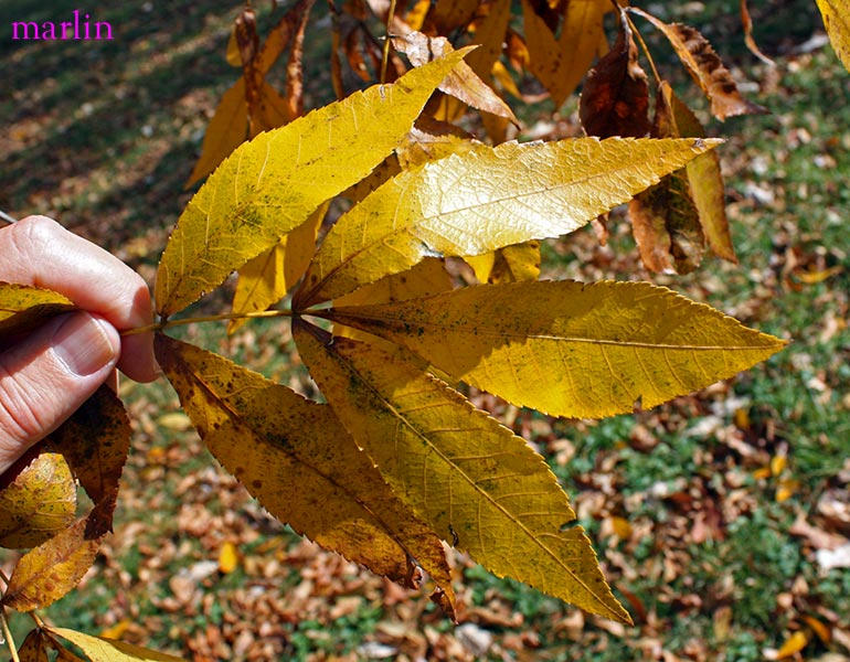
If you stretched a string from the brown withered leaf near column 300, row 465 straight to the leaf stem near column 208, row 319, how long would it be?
4.8 centimeters
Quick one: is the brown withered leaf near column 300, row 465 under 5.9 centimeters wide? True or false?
True
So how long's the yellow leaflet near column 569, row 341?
11.3 centimeters
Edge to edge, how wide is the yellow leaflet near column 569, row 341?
3.3 centimeters
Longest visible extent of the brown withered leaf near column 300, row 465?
10.2 centimeters
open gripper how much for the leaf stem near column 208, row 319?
0.2 centimeters
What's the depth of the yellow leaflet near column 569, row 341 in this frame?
29.4 centimeters
